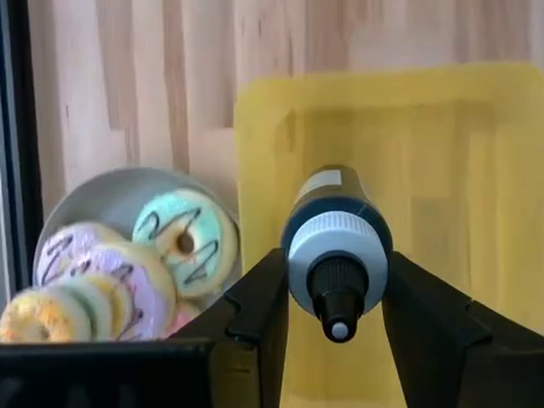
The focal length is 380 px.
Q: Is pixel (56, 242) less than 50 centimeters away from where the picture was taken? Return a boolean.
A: true
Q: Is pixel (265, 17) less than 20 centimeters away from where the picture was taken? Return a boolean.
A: false
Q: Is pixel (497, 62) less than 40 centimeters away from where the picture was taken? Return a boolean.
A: true
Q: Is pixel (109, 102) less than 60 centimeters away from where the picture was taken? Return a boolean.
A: true
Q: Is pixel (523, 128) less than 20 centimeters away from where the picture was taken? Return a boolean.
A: false
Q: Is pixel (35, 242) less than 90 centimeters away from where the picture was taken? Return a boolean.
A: true
